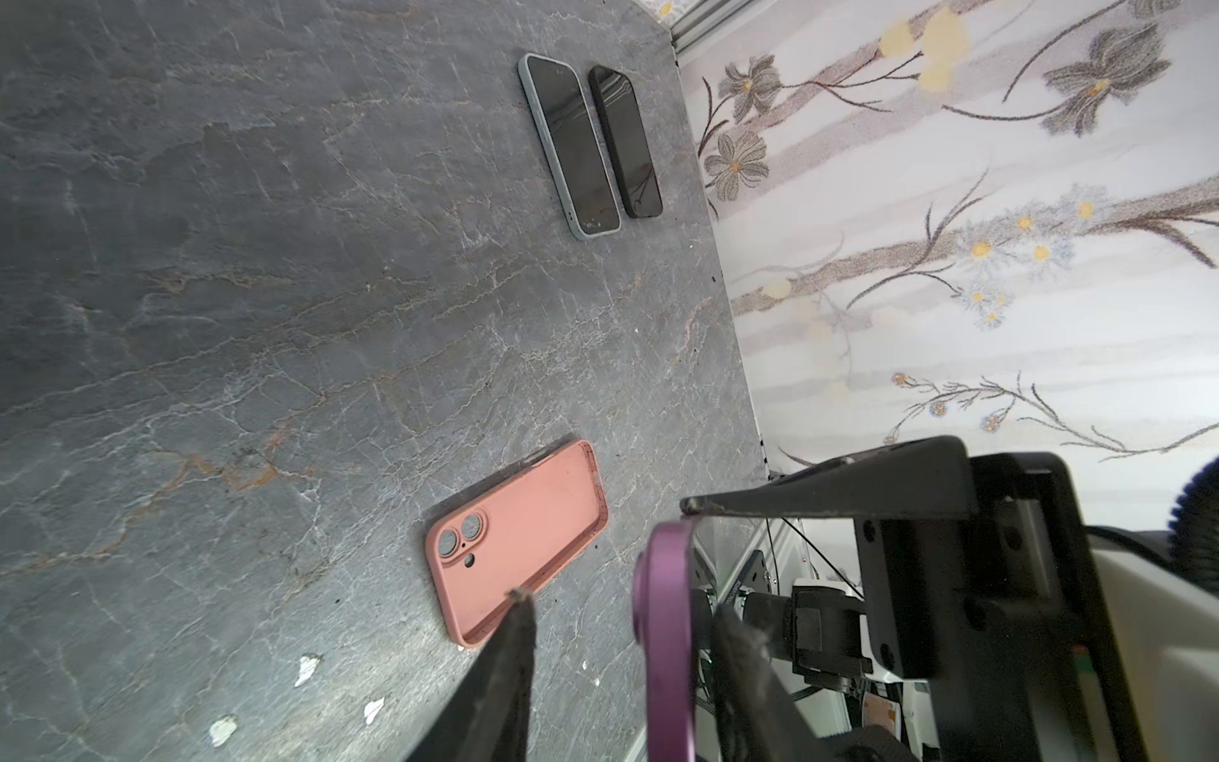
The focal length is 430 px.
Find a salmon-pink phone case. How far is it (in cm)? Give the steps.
Pixel: (514, 535)
Edge pixels: (490, 490), (545, 583)
Apparent size = sqrt((545 - 490)**2 + (583 - 490)**2) = 108 px
Real size ~ 7.9 cm
Distance from the camera = focal length * real size / apparent size = 430 * 7.9 / 108 = 31.5 cm
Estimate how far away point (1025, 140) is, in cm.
52.6
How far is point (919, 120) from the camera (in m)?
0.577
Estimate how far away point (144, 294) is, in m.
0.171
